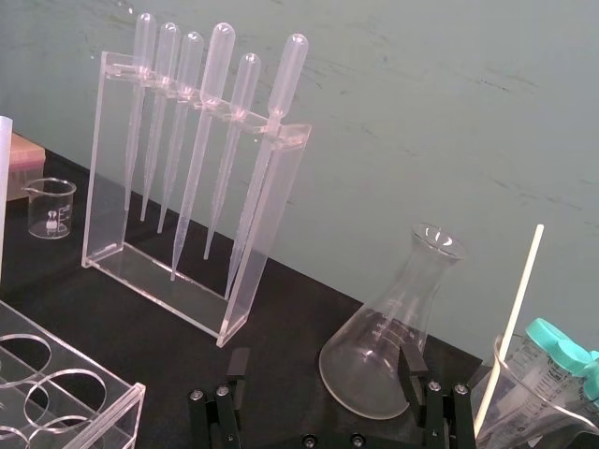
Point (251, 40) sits 24.9 inches from the camera.
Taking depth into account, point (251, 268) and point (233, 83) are 19.3 inches apart.
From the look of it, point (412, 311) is 10.5 inches from the camera.
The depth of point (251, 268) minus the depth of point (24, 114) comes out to -22.7 inches.
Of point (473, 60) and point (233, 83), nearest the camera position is point (473, 60).
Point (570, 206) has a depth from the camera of 21.3 inches.
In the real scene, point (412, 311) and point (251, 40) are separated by 22.0 inches, point to point.
